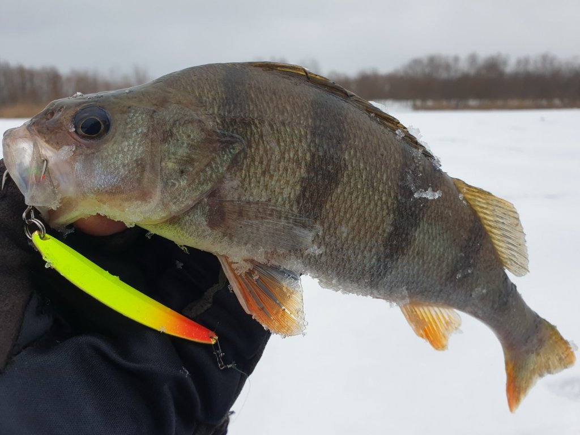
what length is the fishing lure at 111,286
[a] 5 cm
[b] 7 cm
b
